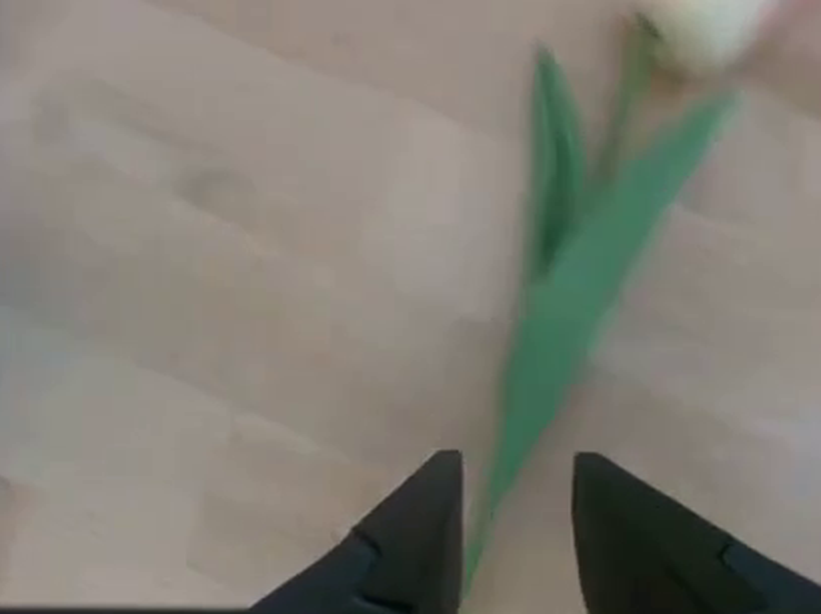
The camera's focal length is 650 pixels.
Q: If the image were mistakenly rotated a full 360 degrees, which side of centre would the green leaf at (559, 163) land on, right or left?
(A) left (B) right
A: B
Q: For someone being photographed and looking back at this camera, is the green leaf on their right or left?
(A) right (B) left
A: B
